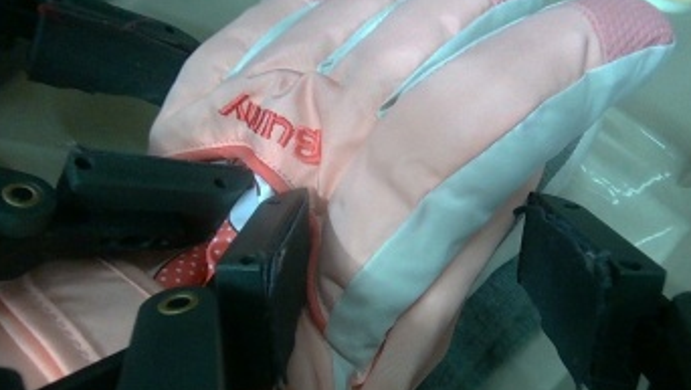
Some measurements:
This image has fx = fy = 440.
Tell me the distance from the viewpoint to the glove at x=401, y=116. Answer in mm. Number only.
76
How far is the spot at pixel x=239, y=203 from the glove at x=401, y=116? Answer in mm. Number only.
37
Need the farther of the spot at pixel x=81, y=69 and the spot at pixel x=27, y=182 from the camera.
spot at pixel x=81, y=69
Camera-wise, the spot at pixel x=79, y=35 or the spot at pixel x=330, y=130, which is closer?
spot at pixel x=330, y=130
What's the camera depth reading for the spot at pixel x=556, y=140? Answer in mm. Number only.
77
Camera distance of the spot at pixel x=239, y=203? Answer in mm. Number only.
90
